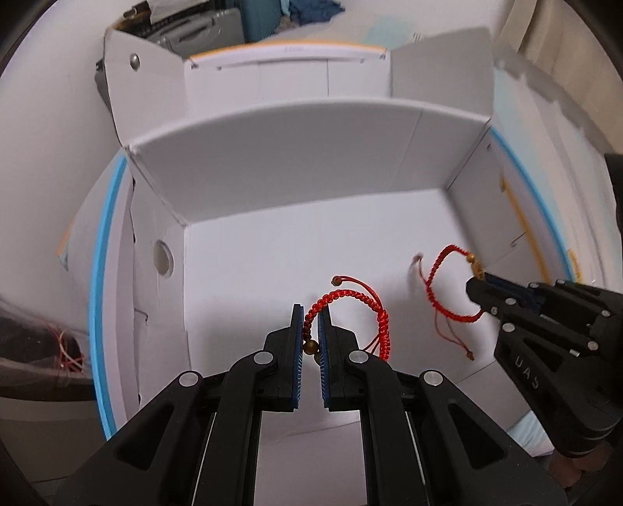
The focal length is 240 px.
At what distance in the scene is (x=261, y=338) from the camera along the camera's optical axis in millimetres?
195

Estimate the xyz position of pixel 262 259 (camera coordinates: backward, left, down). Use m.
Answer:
(-0.223, 0.045, 0.004)

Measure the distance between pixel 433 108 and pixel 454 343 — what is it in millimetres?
219

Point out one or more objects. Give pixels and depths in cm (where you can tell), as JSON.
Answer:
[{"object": "open white cardboard box", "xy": [272, 155], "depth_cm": 17.9}, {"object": "red braided bracelet", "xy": [371, 302]}]

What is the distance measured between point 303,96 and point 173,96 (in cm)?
19.7

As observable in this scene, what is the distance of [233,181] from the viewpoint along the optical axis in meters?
0.195

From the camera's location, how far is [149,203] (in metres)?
0.164

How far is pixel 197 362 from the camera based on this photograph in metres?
0.184

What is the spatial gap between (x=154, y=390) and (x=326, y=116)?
0.230 m

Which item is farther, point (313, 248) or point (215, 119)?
point (313, 248)

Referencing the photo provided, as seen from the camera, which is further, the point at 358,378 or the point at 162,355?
the point at 162,355

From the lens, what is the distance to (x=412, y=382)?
6.7 cm

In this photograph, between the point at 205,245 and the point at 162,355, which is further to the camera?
the point at 205,245

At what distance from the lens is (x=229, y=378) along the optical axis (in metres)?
0.064

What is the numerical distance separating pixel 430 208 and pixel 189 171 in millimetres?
256

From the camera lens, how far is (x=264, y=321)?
20.1 cm

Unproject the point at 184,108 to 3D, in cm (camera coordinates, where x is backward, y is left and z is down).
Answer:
(-26.6, 18.2, -21.5)

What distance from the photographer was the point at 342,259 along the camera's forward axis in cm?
22.6
